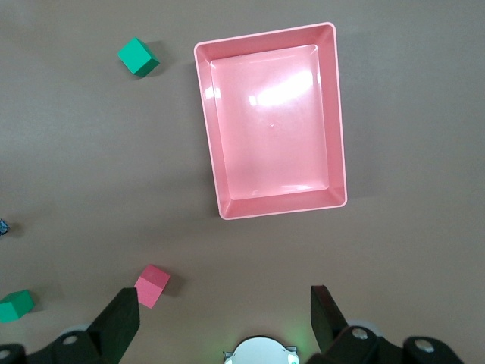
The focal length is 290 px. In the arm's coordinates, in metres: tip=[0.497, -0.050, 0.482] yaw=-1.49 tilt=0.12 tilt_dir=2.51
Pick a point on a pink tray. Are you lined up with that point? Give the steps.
Pink tray: at (339, 120)
Spot straight below the gripper: (255, 164)
Error right in the image ≈ 0.152 m
Error up in the image ≈ 0.092 m
Image right, in the arm's axes = (cos(yaw), sin(yaw)) = (cos(-1.49), sin(-1.49)) = (0.081, -0.997)
Image up, in the arm's axes = (-sin(yaw), cos(yaw)) = (0.997, 0.081)
Move = error right * image right + error up * image up = 0.152 * (0.081, -0.997) + 0.092 * (0.997, 0.081) = (0.104, -0.144) m
Goal = tip + move = (0.497, -0.050) + (0.104, -0.144) = (0.601, -0.194) m
Distance to move = sqrt(0.104^2 + (-0.144)^2) = 0.178 m
Lined up (within 0.02 m)? 0.178 >= 0.02, so no
